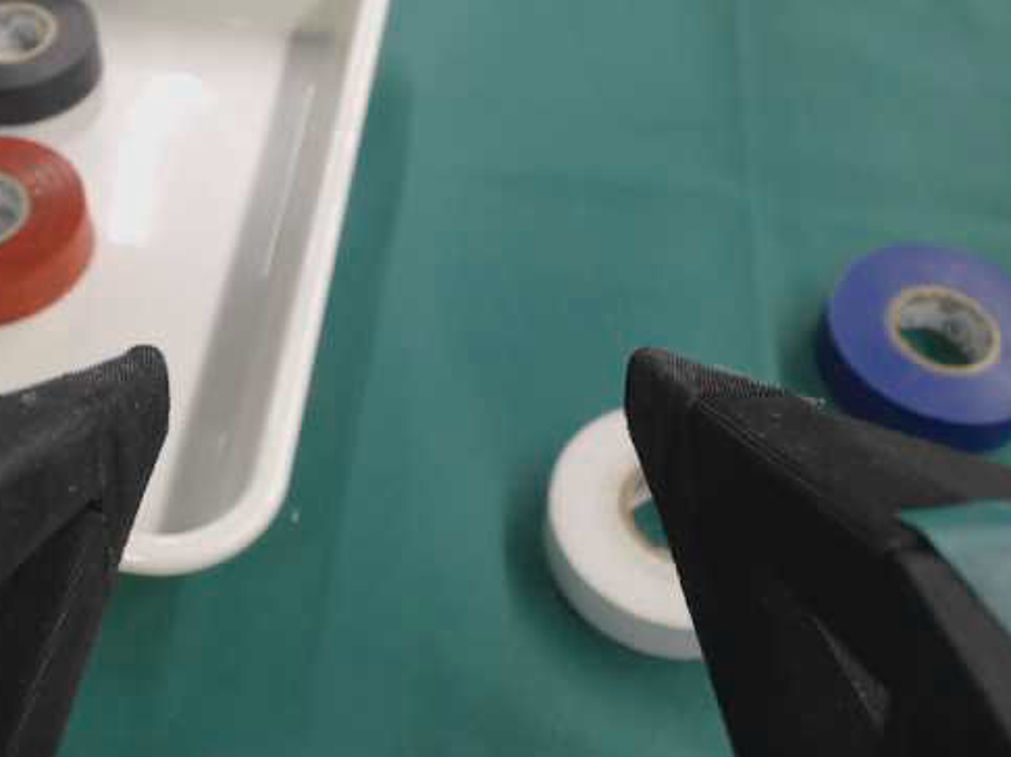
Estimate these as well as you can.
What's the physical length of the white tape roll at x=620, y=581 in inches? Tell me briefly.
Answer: I make the white tape roll at x=620, y=581 about 2.5 inches.
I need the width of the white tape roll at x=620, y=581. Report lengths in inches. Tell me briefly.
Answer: 1.1 inches wide.
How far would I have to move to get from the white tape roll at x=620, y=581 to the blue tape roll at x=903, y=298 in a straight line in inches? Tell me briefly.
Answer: Straight line: 5.9 inches.
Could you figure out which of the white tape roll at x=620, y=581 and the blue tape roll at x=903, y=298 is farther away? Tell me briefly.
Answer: The blue tape roll.
